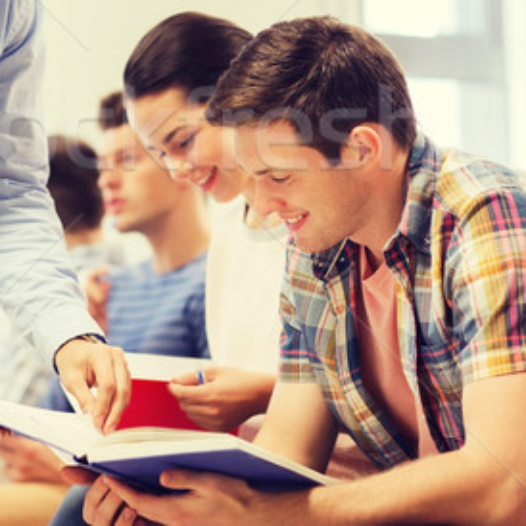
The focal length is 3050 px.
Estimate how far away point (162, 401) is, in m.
3.412
